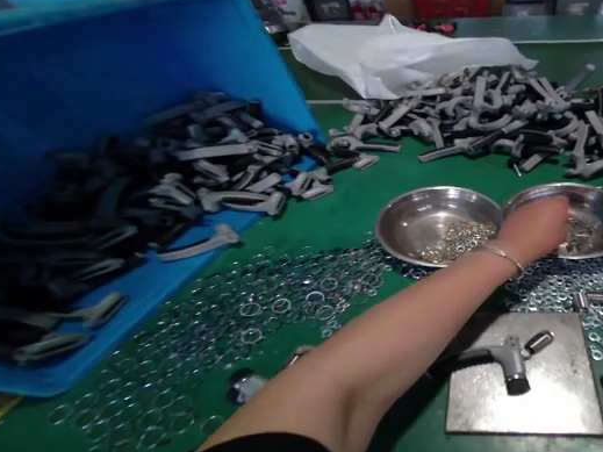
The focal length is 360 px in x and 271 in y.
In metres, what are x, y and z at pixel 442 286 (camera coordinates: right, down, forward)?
(0.109, 0.070, 0.293)

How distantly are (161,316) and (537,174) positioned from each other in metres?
0.642

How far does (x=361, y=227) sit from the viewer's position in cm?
62.7

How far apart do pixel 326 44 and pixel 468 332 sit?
3.489ft

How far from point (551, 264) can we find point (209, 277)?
49.3cm

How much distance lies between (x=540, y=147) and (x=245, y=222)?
0.563 metres

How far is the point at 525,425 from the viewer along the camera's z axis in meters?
0.316

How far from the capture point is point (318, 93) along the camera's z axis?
1328mm

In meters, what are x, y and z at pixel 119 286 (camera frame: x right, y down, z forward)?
(-0.220, 0.104, 0.670)

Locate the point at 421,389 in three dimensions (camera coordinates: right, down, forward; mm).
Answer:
(116, 224, 378)

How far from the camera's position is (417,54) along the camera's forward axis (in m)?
0.829

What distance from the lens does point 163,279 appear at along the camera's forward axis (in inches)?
26.50

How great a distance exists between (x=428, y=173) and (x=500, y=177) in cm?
14.2

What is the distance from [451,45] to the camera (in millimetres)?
829

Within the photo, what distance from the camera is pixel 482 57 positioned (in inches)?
33.37

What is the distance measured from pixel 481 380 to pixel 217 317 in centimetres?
35.6

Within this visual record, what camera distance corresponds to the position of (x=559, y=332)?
35.6 cm

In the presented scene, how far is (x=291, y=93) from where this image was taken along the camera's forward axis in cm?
71.7
